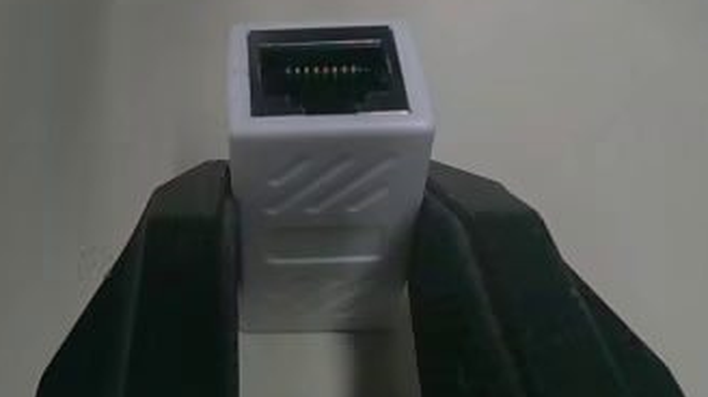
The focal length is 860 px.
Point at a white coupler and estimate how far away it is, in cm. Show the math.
Location: (331, 175)
Opposite edges: (232, 175), (426, 175)
Span in the image = 426 - 232 = 194 px
Physical span: about 1.9 cm
Distance = focal length * physical span / span in the image = 860 * 1.9 / 194 = 8.4 cm
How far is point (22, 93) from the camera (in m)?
0.137
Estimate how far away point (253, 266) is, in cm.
9.4
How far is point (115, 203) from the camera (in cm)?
12.1
